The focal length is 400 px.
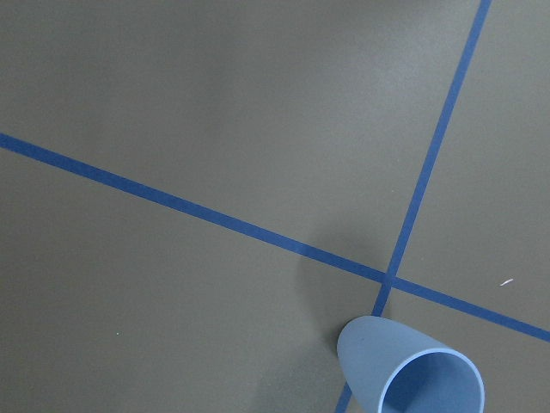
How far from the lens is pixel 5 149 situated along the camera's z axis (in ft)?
0.973

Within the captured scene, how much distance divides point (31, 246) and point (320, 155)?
241 mm

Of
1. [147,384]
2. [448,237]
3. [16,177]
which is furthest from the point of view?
[448,237]

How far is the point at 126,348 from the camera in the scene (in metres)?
0.322

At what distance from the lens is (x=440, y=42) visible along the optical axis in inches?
14.23

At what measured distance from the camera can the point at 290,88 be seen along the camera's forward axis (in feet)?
1.104

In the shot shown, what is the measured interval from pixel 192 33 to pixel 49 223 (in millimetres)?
185

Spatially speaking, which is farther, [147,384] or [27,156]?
[147,384]

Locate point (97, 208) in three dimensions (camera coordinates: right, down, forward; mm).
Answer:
(-139, 0, 312)

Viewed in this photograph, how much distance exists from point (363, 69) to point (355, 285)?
0.624 ft

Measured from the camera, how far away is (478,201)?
379mm

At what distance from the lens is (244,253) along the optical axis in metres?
0.337

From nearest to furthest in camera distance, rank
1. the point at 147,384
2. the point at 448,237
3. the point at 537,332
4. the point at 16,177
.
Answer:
the point at 16,177
the point at 147,384
the point at 448,237
the point at 537,332

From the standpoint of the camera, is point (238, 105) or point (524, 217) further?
point (524, 217)

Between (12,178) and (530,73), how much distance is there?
463mm

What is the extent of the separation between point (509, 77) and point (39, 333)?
0.465 meters

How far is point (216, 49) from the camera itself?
12.70 inches

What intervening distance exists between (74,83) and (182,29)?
93mm

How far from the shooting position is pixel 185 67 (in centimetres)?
31.9

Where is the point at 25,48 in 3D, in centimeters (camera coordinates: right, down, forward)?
(-18.6, -11.9, 29.5)

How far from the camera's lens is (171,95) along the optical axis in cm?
31.8

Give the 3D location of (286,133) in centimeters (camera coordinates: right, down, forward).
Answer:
(0.9, -6.3, 33.8)

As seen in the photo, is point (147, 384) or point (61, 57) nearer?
point (61, 57)
